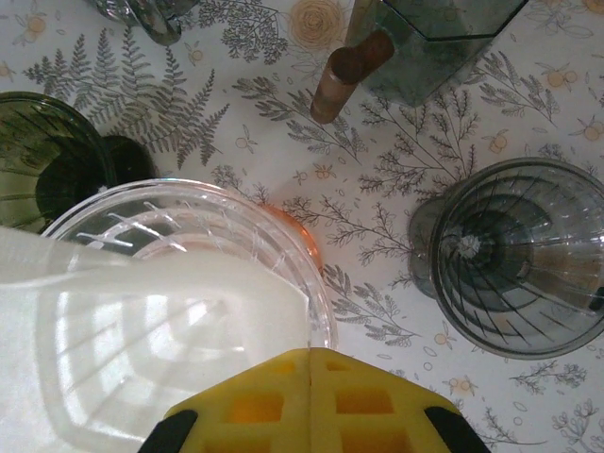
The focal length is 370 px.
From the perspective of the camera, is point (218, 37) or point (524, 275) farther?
point (218, 37)

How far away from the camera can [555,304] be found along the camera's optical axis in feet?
0.697

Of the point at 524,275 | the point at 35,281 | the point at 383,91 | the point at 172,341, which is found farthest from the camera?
the point at 383,91

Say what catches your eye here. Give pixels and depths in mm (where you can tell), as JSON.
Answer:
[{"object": "smoky grey dripper", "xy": [519, 254], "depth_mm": 241}, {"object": "dark green dripper", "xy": [42, 150], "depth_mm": 235}, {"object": "clear dripper", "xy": [236, 226]}]

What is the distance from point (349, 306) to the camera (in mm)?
276

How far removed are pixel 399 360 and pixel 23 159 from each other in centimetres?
29.2

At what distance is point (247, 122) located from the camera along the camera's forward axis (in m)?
0.274

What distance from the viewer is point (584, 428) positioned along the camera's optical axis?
10.75 inches

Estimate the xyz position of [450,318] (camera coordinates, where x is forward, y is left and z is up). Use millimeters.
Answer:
(193, -77, -48)

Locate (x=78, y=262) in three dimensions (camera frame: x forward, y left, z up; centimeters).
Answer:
(11.9, 7.4, -1.2)

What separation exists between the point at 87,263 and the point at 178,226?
0.031 m

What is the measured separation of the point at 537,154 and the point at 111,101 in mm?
320

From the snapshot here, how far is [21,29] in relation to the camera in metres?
0.277

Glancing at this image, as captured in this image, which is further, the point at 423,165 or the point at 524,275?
the point at 423,165

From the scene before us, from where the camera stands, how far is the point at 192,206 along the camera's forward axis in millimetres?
119

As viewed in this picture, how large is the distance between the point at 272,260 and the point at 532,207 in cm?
17.5

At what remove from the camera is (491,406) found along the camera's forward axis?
0.902ft

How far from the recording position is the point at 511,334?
204mm
